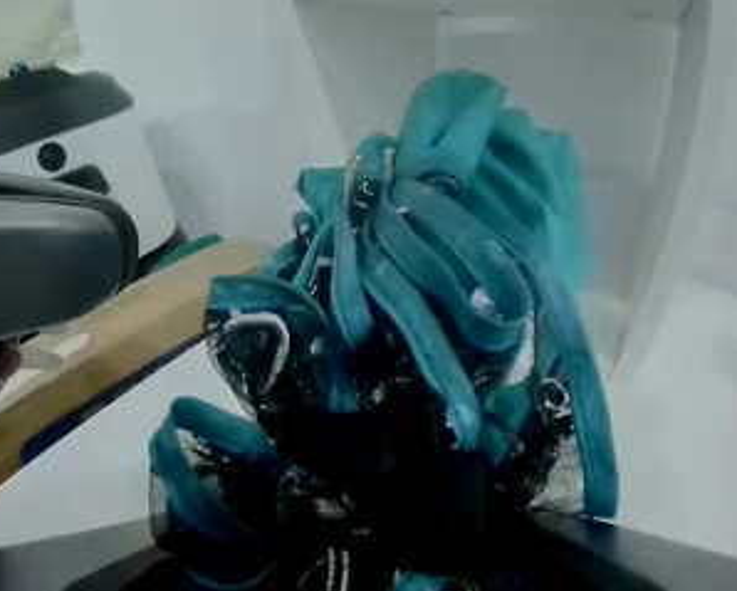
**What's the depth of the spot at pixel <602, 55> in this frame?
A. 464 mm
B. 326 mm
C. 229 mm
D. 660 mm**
B

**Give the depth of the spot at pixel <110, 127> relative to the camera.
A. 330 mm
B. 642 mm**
B

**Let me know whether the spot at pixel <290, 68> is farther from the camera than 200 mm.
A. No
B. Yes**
B

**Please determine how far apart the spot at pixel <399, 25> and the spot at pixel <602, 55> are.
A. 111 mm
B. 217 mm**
B

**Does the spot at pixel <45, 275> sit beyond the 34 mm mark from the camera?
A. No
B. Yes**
B

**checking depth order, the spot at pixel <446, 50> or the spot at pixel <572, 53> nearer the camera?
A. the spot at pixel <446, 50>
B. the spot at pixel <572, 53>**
B

